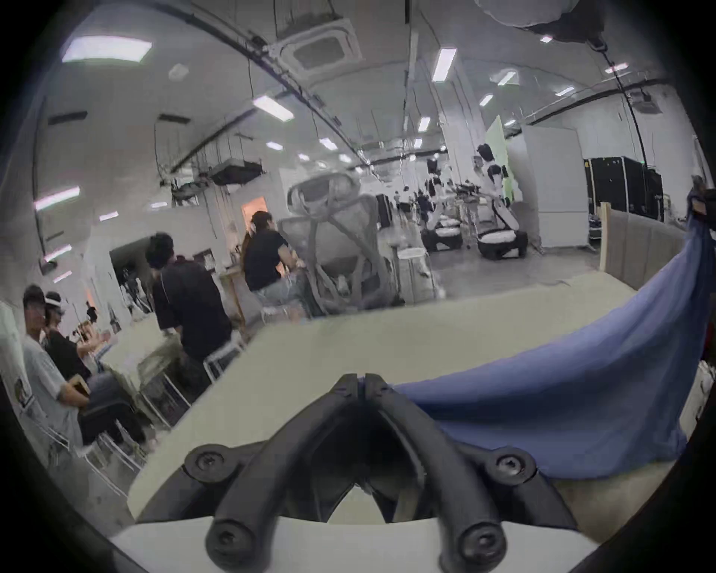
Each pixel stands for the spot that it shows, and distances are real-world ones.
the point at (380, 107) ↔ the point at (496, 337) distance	7.4m
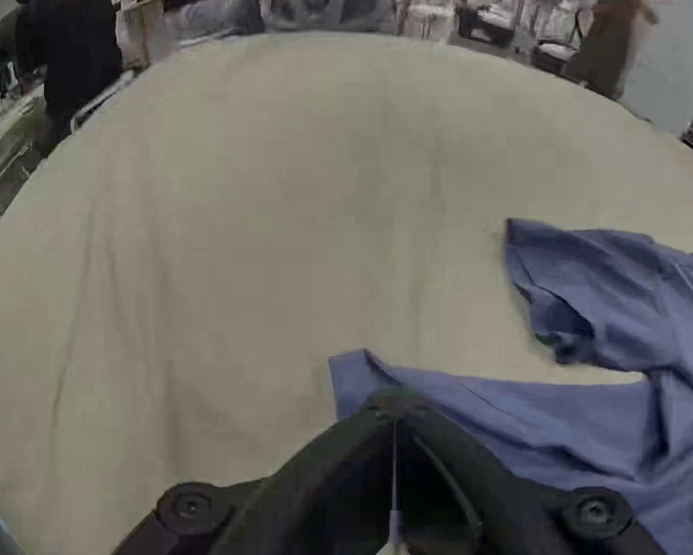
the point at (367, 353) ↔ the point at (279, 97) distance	0.4m
